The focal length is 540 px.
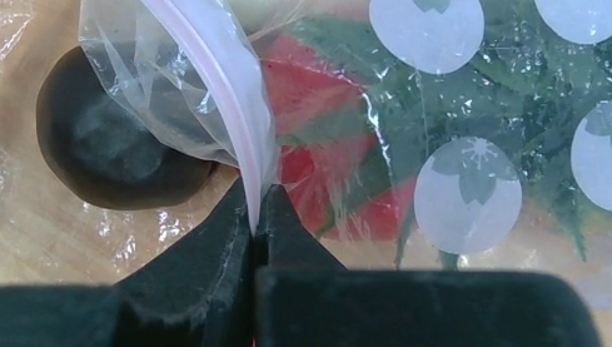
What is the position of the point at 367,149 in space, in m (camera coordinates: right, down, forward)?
(0.015, -0.006, 0.137)

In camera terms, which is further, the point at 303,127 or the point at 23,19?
the point at 23,19

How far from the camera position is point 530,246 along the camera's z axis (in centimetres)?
15.0

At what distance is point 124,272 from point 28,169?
5.4 centimetres

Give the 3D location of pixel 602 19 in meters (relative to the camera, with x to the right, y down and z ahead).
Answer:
(0.080, -0.042, 0.145)

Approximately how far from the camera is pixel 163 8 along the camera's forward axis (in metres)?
0.111

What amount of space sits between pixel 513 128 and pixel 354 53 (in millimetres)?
45

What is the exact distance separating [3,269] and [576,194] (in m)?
0.192

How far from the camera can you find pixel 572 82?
142mm

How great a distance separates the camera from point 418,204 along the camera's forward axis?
5.47 inches

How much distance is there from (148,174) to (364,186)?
0.224 feet

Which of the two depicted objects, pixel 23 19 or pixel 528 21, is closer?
pixel 528 21

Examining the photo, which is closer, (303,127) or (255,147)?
(255,147)

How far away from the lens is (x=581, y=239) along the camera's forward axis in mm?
155

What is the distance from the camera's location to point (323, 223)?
5.80 inches

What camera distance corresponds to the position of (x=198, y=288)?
7.8 cm

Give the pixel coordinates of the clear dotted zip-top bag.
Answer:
(532, 16)

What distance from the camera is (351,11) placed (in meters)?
0.136
